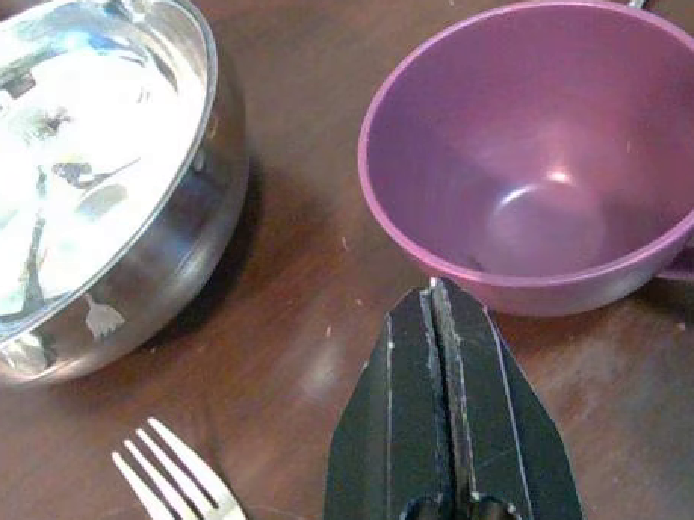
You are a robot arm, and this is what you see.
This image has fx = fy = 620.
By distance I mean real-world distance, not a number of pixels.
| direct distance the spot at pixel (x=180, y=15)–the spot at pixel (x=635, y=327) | 20.7 cm. |
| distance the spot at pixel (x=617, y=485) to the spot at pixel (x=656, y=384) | 3.4 cm. |
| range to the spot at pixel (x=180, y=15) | 24.2 cm. |
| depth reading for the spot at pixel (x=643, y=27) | 17.5 cm. |
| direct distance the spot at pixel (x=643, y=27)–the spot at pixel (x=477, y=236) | 8.6 cm. |
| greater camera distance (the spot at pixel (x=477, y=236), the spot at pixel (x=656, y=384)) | The spot at pixel (x=477, y=236). |
